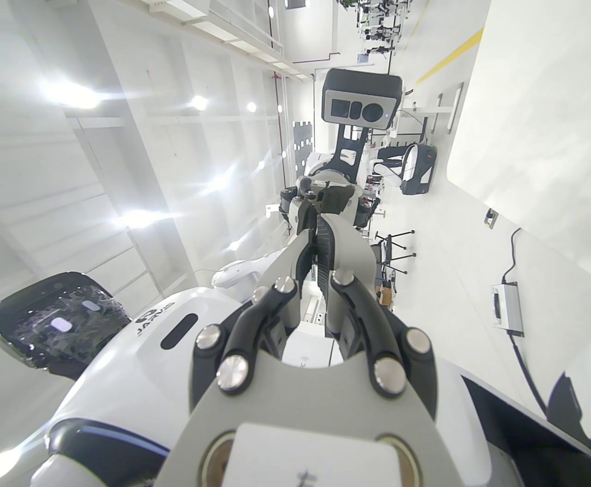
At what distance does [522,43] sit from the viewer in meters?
0.333

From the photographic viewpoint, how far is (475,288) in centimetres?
154.3

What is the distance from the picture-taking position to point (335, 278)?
8.6cm

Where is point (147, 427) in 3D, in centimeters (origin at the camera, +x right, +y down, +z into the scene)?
(-22.1, 26.7, 27.4)

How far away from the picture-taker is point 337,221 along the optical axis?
0.378ft

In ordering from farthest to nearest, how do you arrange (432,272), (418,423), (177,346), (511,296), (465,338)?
(432,272)
(465,338)
(511,296)
(177,346)
(418,423)

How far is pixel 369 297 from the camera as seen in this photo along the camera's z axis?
0.259ft

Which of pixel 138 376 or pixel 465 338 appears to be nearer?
pixel 138 376

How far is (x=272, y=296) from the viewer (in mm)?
82

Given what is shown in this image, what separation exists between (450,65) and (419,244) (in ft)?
7.237

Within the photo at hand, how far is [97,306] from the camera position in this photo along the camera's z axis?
1.538 ft

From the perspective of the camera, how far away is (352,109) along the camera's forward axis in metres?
0.182

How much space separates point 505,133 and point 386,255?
346.2 cm

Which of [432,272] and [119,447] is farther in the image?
[432,272]

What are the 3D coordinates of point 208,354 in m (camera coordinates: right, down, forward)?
(-0.034, 0.041, 0.066)

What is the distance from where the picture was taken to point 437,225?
2.389m

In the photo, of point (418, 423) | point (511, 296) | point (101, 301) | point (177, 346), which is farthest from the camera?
point (511, 296)

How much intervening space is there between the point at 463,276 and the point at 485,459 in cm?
182.3

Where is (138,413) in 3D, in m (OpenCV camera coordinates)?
(-0.239, 0.254, 0.280)

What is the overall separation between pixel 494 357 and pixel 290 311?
1810mm

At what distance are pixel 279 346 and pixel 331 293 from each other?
2.9 cm

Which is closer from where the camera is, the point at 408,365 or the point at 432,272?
the point at 408,365

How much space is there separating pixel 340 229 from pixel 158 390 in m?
0.381
